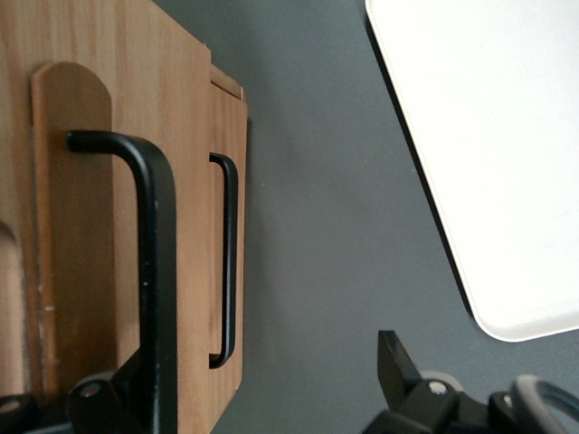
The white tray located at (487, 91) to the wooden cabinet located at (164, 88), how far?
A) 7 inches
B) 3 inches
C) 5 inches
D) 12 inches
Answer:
D
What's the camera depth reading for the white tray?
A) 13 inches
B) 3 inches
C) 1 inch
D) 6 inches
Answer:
A
